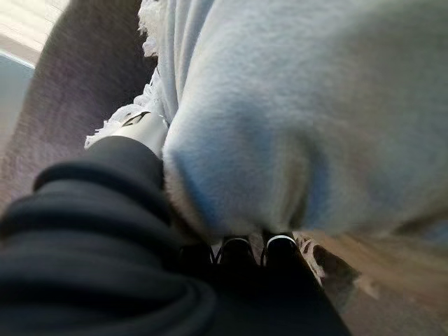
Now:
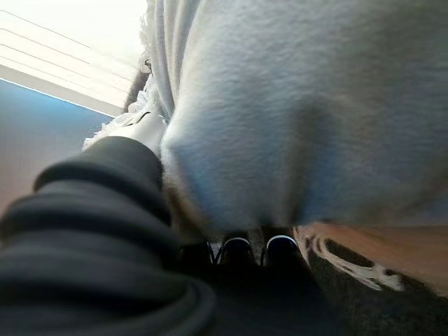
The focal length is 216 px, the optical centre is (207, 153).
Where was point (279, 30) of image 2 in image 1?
moved
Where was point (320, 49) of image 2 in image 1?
moved
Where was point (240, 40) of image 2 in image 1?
moved
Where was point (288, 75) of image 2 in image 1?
moved
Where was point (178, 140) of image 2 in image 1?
moved
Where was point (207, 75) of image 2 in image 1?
moved
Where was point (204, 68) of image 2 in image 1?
moved
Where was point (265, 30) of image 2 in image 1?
moved
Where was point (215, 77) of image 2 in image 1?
moved
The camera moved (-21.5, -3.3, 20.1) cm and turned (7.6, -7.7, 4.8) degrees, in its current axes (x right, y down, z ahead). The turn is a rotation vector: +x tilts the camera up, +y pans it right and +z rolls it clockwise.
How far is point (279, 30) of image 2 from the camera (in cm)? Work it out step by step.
Same point in image 1: it moved, so can't triangulate
Estimated depth: about 5.6 cm
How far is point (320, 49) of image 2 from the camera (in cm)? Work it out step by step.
Same point in image 1: it moved, so can't triangulate
Estimated depth: about 5.4 cm
